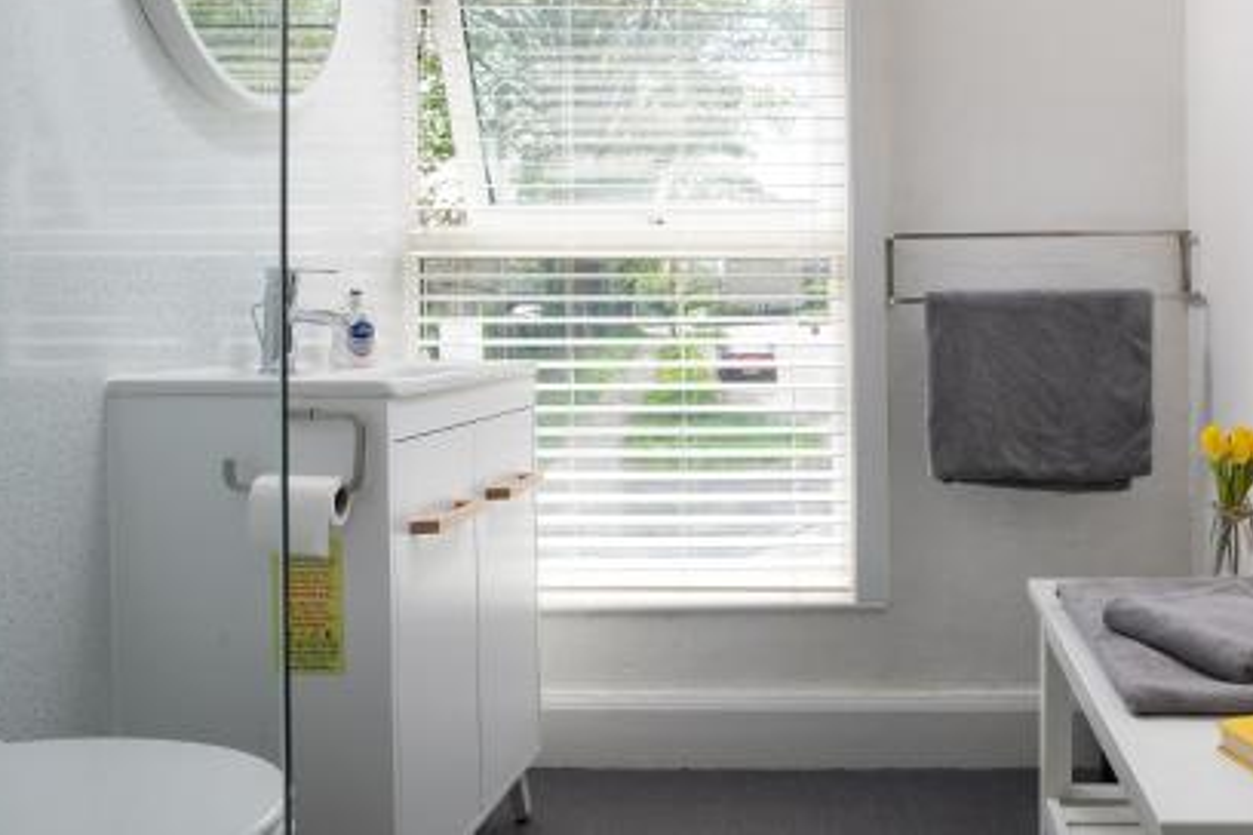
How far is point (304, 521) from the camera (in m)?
1.243
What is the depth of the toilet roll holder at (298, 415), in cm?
163.2
